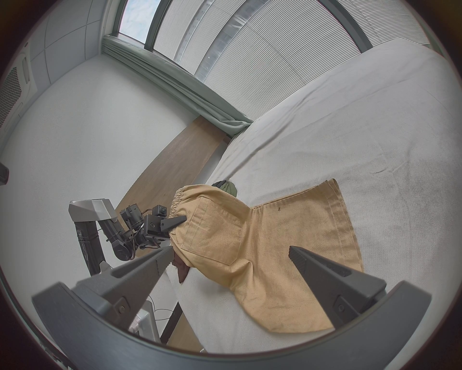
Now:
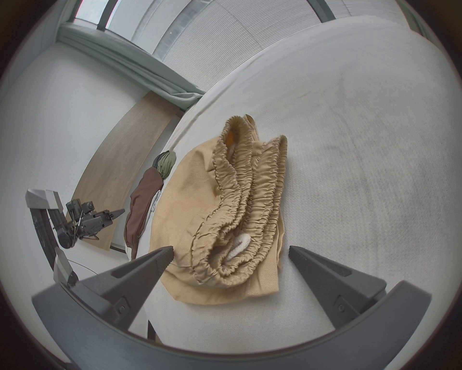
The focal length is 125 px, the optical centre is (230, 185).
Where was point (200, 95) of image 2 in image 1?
[248, 124]
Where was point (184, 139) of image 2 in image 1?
[244, 173]
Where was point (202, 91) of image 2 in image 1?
[250, 120]
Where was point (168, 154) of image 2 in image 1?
[228, 185]
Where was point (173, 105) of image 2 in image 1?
[221, 131]
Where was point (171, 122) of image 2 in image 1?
[219, 147]
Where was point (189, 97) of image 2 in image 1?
[237, 125]
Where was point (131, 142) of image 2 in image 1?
[181, 162]
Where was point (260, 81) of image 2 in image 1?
[330, 133]
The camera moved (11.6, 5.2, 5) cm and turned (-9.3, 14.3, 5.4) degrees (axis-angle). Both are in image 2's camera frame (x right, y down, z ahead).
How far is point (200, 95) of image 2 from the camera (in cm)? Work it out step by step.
Match in image 1: (248, 124)
Lens distortion: too large to triangulate
Estimated depth ~ 102.9 cm
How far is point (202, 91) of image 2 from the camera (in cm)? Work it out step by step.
Match in image 1: (250, 120)
Lens distortion: too large to triangulate
Estimated depth ~ 102.6 cm
